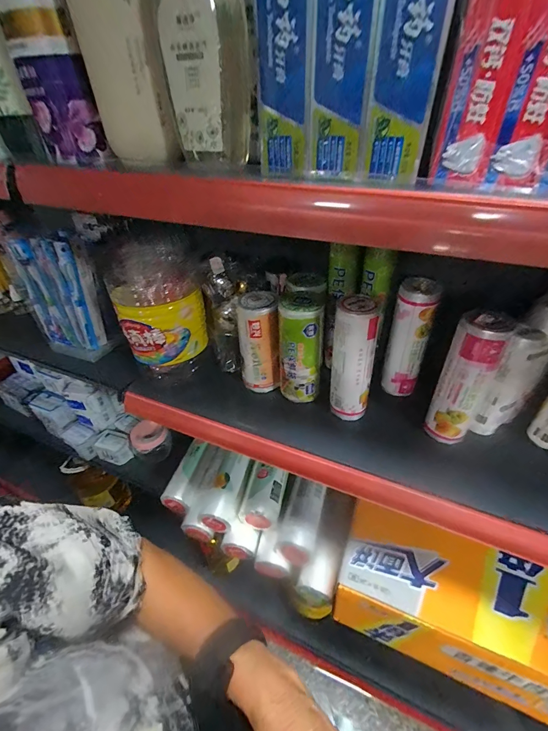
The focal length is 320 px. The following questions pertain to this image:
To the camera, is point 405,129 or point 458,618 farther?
point 458,618

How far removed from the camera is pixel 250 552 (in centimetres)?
71.6

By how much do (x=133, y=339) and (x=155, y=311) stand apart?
8.0cm

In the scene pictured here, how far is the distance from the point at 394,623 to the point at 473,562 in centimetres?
17.6

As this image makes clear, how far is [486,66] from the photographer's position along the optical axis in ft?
0.67

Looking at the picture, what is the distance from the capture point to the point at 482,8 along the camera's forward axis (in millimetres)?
191

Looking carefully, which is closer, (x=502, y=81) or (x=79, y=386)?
(x=502, y=81)

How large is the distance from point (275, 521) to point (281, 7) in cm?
77.4

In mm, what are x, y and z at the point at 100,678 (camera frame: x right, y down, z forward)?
(-105, 190, 197)

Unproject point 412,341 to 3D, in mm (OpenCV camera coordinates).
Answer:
(219, -38, 513)

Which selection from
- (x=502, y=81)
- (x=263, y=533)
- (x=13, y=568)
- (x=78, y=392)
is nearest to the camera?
(x=13, y=568)

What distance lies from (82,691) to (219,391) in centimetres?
50.2

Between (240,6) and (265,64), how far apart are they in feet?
0.18

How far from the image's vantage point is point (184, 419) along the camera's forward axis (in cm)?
56.5

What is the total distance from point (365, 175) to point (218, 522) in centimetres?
70.6

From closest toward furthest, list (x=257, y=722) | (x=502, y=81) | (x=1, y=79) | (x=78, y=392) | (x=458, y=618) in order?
1. (x=502, y=81)
2. (x=257, y=722)
3. (x=1, y=79)
4. (x=458, y=618)
5. (x=78, y=392)

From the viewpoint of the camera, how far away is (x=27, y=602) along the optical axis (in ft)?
0.58

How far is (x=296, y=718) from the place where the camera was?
0.731 ft

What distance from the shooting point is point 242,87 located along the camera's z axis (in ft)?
0.95

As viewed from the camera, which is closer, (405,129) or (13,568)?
(13,568)

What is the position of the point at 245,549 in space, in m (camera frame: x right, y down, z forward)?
(-0.064, 0.407, 0.718)

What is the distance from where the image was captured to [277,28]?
0.760 ft

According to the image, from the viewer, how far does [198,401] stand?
66.2cm
